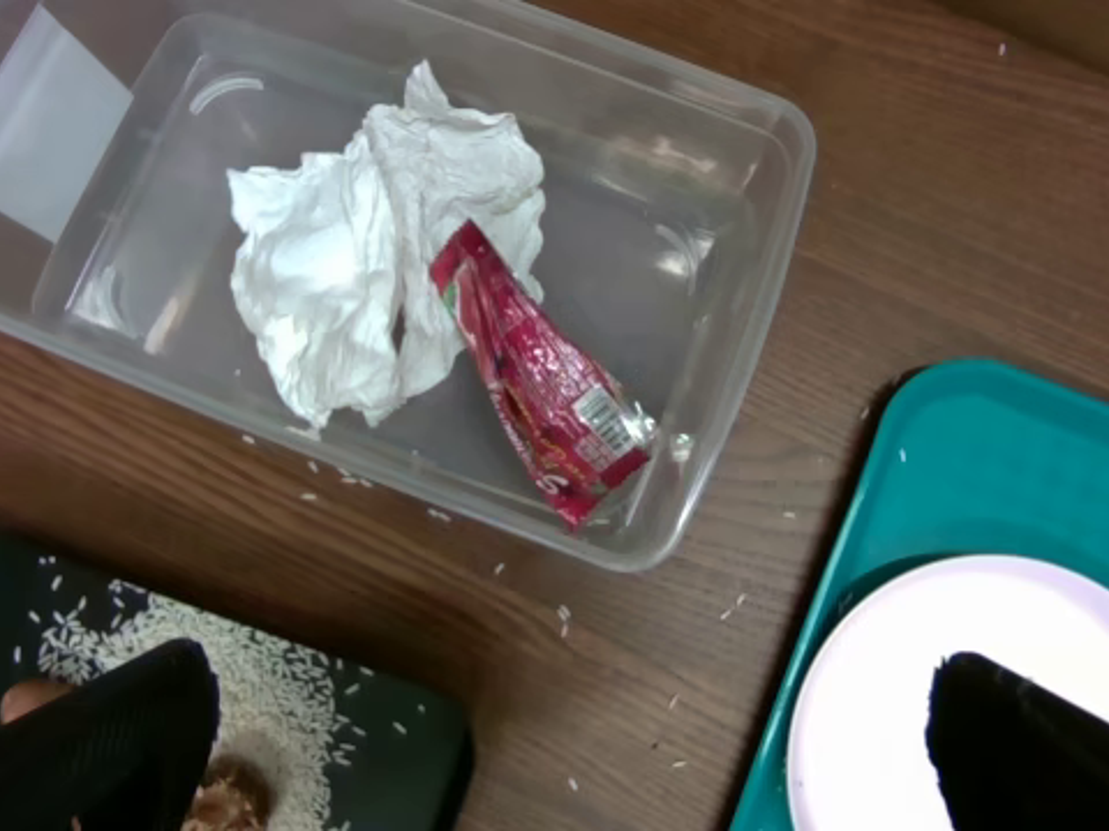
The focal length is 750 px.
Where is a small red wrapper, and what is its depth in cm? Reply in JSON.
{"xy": [581, 435], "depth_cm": 34.3}
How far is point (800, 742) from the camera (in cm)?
33.0
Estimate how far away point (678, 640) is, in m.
0.349
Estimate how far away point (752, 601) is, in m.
0.353
